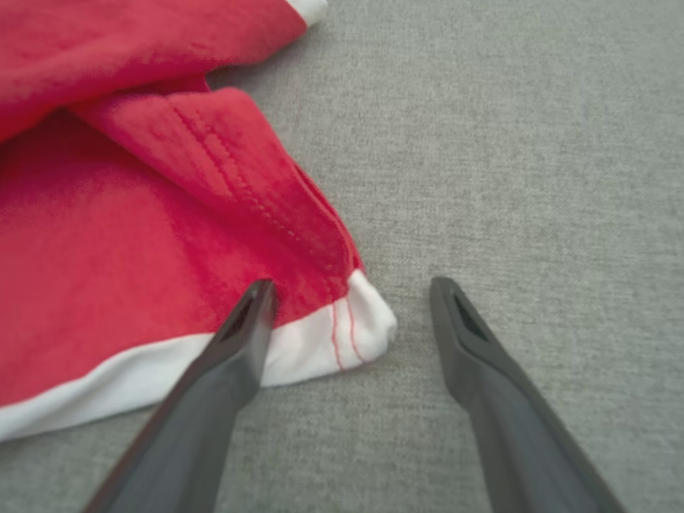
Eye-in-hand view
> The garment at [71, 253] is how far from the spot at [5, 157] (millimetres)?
48 mm
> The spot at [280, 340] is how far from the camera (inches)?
3.8 in
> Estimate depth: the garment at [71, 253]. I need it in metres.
0.107 m
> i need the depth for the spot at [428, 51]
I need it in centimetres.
16.3 cm
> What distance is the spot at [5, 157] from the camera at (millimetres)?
122 mm
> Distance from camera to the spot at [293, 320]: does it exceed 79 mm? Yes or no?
yes
